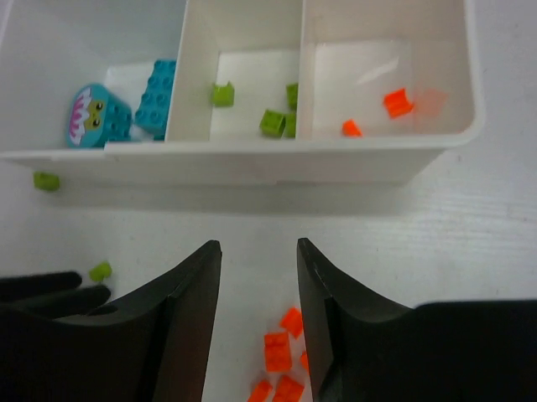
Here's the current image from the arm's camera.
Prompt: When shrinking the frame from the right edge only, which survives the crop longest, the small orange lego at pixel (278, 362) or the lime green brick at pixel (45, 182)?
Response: the lime green brick

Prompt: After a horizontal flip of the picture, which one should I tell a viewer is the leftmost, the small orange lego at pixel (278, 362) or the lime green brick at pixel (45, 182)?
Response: the small orange lego

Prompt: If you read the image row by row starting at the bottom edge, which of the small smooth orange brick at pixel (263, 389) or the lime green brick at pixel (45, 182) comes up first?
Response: the small smooth orange brick

